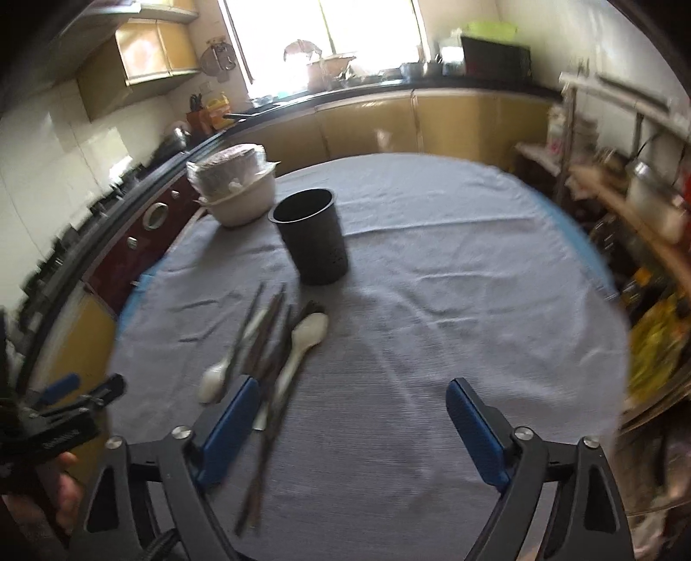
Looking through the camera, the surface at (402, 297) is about 29.7 cm away.
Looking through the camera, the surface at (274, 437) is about 22.2 cm away.
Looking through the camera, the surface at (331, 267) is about 32.3 cm away.
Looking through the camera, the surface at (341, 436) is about 21.3 cm away.
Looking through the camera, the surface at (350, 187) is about 51.4 cm away.
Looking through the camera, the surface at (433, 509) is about 15.4 cm away.
